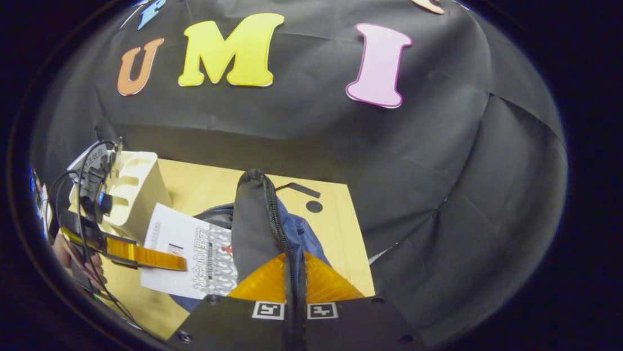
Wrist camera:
Query: delta depth the point at (202,92) vs the point at (245,214)?
(A) 33.2 centimetres
(B) 55.6 centimetres
Result: (A) 33.2 centimetres
Query: What distance is the point at (312,179) from the camera at?
(A) 155.1 centimetres
(B) 324.6 centimetres
(C) 74.1 centimetres
Result: (C) 74.1 centimetres
Query: How far does the camera sit from the point at (407,190)?
(A) 67.2 centimetres
(B) 40.5 centimetres
Result: (A) 67.2 centimetres
Query: How far away from the viewer does the point at (227,188) sit?
(A) 120.4 centimetres
(B) 236.2 centimetres
(C) 61.4 centimetres
Result: (C) 61.4 centimetres
Query: camera to the point at (432,180) distance pls
(A) 150.4 centimetres
(B) 96.8 centimetres
(C) 233.7 centimetres
(D) 62.3 centimetres
Result: (D) 62.3 centimetres
Query: Please report the distance between the lens and the point at (404,195).
(A) 31.2 centimetres
(B) 68.7 centimetres
(C) 46.3 centimetres
Result: (B) 68.7 centimetres
